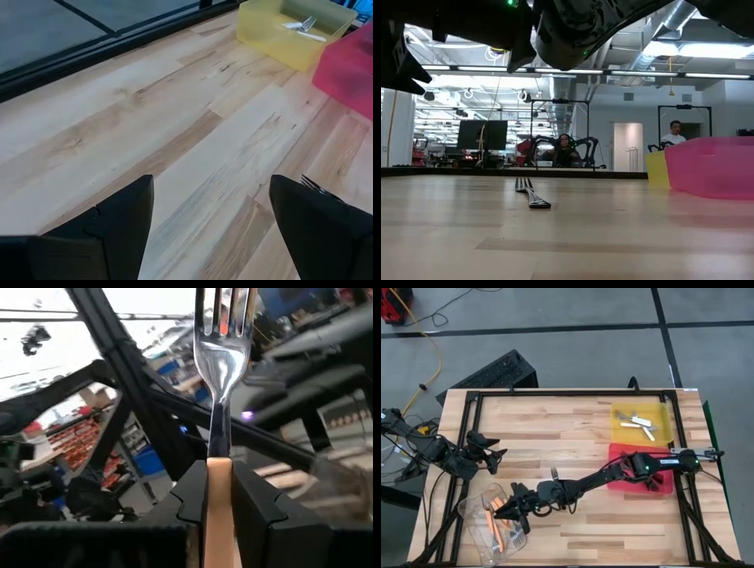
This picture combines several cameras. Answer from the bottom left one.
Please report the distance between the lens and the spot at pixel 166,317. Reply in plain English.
The camera is 378.8 cm from the spot at pixel 166,317.

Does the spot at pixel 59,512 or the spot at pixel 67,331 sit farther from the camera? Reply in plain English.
I think the spot at pixel 67,331.

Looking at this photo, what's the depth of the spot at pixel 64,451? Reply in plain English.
It's 271.2 cm away.

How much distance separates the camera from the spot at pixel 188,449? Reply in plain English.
Estimated at 32.0 cm.

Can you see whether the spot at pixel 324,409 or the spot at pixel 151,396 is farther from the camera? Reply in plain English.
The spot at pixel 324,409, by depth.

